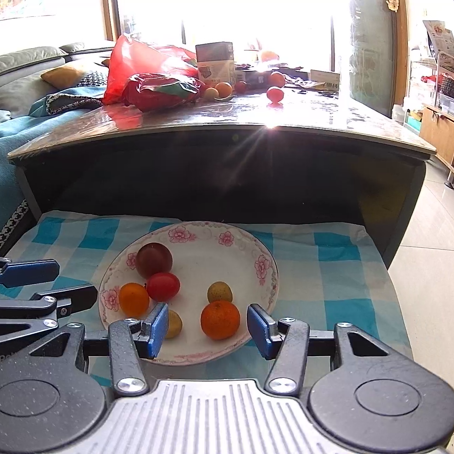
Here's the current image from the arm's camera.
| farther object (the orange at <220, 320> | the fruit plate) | The fruit plate. |
